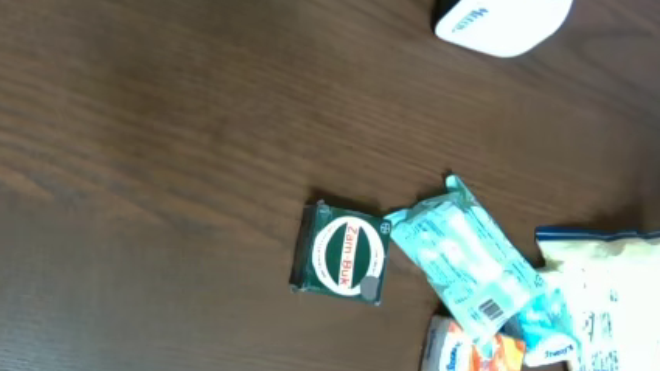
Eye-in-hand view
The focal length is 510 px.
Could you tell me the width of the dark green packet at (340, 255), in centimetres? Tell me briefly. Approximately 6.4 centimetres.
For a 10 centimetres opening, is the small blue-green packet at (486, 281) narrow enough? Yes
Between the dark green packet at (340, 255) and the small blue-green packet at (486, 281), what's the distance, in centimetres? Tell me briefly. Straight line: 11.5 centimetres.
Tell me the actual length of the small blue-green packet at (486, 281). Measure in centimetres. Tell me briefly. Roughly 10.6 centimetres.
